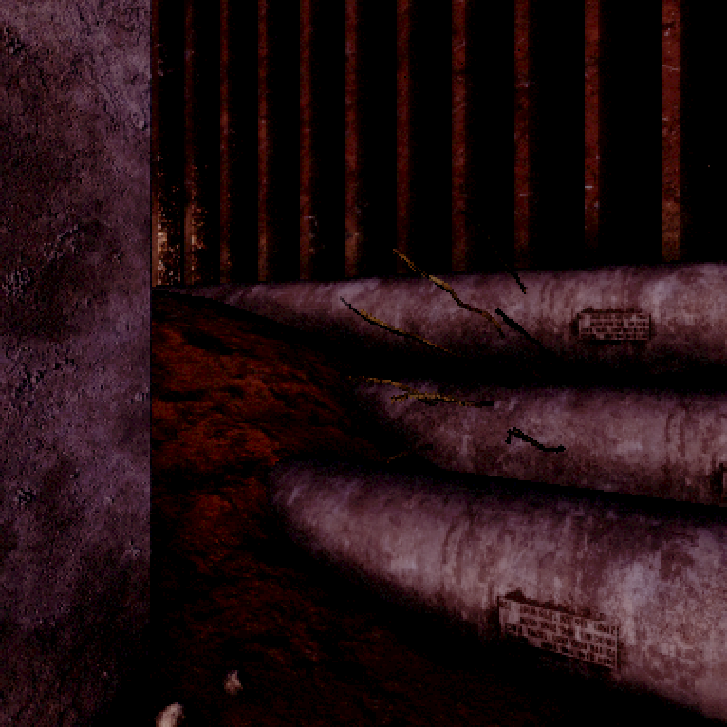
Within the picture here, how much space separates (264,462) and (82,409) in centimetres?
127

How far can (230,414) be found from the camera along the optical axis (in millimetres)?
3324

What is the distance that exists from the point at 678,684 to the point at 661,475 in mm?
1080

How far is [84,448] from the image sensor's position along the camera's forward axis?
1762 millimetres

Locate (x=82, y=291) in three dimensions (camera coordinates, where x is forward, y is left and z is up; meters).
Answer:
(1.73, 0.78, 0.21)

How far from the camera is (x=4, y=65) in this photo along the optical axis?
152 centimetres

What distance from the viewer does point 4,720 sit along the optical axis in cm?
163

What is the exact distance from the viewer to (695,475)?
2.66m

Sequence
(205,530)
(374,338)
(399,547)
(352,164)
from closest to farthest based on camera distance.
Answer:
(399,547), (205,530), (374,338), (352,164)

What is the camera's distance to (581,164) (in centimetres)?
408

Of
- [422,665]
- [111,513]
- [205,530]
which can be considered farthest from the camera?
[205,530]

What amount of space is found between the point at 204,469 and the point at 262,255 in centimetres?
316

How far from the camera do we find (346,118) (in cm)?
511

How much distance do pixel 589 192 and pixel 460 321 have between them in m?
1.32

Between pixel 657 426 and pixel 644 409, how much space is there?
0.11 metres

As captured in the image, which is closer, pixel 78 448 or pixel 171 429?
pixel 78 448

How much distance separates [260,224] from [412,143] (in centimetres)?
169

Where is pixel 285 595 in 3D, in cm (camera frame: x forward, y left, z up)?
(235, 28, -85)

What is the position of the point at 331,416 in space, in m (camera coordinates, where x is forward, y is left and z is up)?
(3.46, 0.17, -0.29)

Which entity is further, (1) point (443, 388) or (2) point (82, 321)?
(1) point (443, 388)

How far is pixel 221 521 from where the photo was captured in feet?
8.61

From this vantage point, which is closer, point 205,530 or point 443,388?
point 205,530

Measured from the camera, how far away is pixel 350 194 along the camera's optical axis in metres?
5.13
